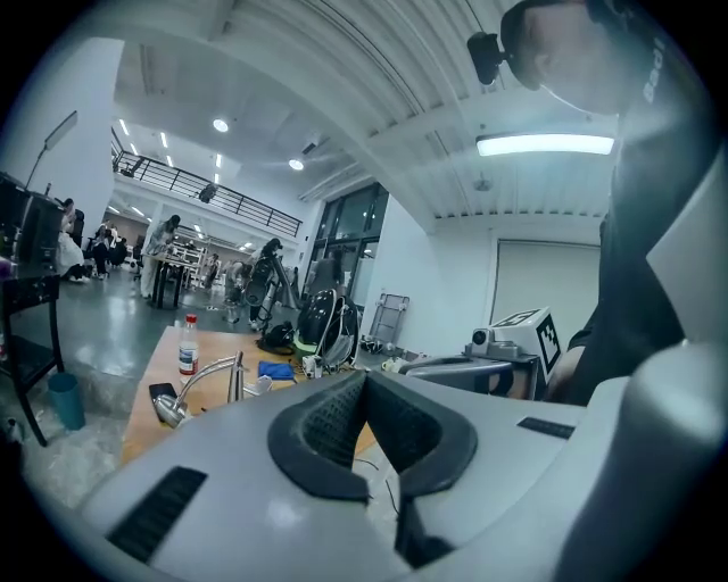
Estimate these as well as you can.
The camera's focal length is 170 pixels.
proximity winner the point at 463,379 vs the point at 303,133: the point at 463,379
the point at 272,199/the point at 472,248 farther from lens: the point at 272,199
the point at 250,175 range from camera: 4.4 metres
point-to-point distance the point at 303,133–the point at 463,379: 5.0 metres
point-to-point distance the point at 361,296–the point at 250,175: 5.3 metres
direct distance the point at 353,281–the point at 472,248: 2.9 metres
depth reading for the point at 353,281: 4.5 metres
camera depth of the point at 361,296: 4.2 metres
